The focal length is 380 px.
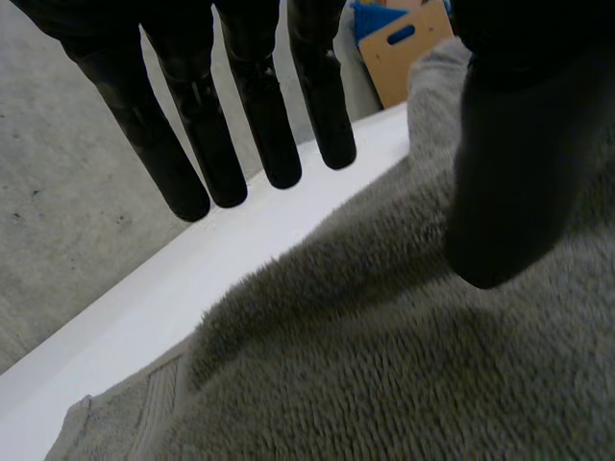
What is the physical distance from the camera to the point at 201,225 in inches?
25.13

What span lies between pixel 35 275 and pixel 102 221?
11.6cm

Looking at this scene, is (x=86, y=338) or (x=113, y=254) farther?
(x=113, y=254)

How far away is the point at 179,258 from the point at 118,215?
0.521ft

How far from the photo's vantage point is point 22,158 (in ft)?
1.655

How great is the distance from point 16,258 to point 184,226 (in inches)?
9.82

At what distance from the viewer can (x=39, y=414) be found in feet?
0.968

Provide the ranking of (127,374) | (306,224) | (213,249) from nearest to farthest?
1. (127,374)
2. (306,224)
3. (213,249)

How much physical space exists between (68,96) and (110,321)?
36.3cm

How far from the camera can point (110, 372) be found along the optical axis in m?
0.300

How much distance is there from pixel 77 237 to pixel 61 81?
23.5 cm

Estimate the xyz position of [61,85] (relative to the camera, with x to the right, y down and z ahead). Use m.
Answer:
(-0.366, -0.219, 0.553)

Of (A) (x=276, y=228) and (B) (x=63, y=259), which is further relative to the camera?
(B) (x=63, y=259)

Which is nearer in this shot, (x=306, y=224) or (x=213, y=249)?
(x=306, y=224)

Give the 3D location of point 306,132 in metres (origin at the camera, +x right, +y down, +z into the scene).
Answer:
(-0.006, -0.266, 0.987)

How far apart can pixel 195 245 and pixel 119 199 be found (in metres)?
0.169

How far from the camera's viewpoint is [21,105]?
1.682ft

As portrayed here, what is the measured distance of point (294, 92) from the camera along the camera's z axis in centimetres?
97.1

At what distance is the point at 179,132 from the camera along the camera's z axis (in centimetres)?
69.9

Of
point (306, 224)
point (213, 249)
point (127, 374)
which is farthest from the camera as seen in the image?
point (213, 249)

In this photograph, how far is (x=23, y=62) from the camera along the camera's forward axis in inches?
20.55

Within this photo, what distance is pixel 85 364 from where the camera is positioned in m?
0.340

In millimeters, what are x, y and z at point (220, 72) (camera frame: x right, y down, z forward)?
(-186, -341, 793)
